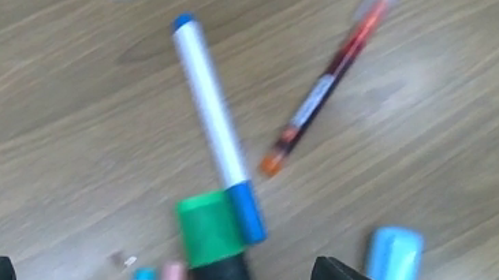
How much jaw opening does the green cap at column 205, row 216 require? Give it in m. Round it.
0.03
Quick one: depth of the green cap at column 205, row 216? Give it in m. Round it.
0.26
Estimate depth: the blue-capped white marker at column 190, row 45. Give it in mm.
273
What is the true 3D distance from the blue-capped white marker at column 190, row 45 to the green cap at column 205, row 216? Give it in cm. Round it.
9
